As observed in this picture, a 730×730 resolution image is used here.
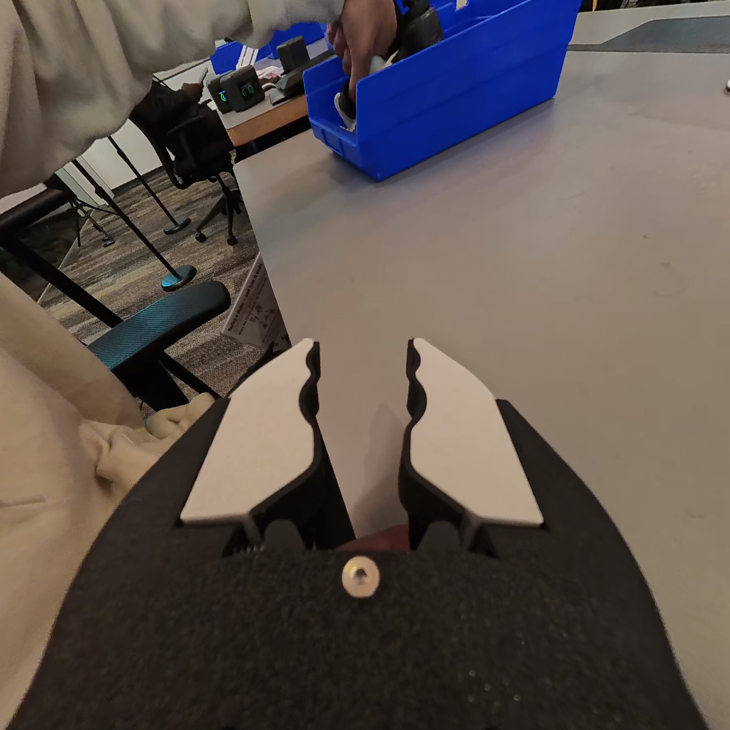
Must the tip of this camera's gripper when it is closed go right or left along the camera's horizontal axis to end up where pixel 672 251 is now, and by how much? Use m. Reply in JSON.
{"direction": "right", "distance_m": 0.206}

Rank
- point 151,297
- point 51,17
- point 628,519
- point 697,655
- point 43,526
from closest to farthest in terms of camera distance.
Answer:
1. point 697,655
2. point 628,519
3. point 43,526
4. point 51,17
5. point 151,297

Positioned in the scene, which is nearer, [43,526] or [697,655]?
[697,655]

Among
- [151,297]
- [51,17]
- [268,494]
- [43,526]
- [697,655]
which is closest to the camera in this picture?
[268,494]

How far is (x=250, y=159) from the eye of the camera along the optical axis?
0.61 metres

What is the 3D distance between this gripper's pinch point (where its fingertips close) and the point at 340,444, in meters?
0.07

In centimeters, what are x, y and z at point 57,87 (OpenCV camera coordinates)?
(-26.6, -24.0, 26.5)

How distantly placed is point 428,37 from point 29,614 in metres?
0.56

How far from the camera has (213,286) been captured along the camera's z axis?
41.2 cm

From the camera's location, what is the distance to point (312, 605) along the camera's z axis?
46 mm

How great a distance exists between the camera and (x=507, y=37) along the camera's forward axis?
0.32 m

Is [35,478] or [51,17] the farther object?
[51,17]

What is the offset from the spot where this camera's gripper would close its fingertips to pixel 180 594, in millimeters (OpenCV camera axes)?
(-28, 45, -96)

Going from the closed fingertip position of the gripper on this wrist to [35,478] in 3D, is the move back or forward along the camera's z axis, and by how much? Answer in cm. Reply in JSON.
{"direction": "forward", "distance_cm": 5.0}

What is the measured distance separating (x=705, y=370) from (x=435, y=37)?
41.0 cm

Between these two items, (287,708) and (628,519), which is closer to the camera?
(287,708)

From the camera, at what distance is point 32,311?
262 mm

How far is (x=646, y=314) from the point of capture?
18.3 centimetres

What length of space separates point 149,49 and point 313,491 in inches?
16.42

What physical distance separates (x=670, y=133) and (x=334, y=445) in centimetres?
41.5

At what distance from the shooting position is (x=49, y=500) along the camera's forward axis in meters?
0.20

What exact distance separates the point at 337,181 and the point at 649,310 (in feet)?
1.29

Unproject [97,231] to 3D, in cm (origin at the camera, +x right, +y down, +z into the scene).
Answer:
(-294.2, -147.0, 336.9)

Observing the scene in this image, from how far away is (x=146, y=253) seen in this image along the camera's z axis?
8.323ft

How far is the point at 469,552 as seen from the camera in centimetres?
6.6

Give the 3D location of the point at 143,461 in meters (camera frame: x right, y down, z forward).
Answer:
(-0.175, 0.076, 0.242)

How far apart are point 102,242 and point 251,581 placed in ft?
13.68
